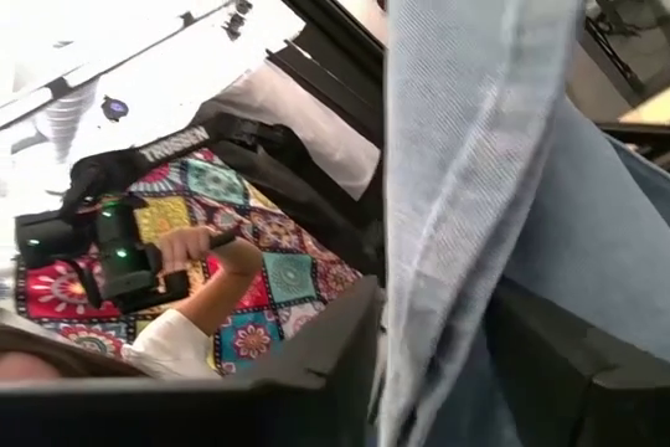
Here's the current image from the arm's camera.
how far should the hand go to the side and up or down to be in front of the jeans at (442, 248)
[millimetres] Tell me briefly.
Move 0mm right and 18mm up.
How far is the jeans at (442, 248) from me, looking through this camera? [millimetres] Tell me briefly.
Looks like 93mm.
